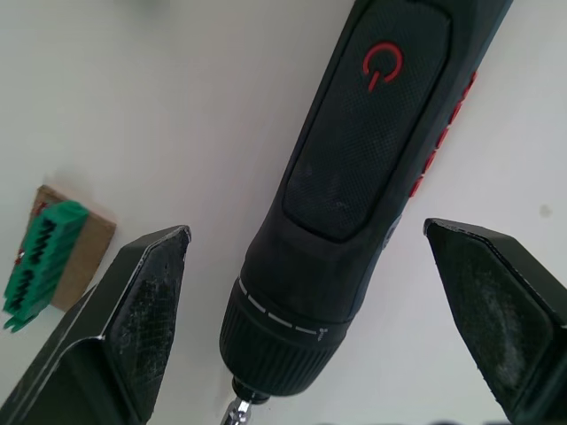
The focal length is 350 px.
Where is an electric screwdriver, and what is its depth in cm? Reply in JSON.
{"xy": [400, 74], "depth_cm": 9.1}
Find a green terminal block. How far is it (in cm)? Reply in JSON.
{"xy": [54, 232], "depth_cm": 14.3}
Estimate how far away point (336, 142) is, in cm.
9.9
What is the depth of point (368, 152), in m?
0.096
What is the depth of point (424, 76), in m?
0.090
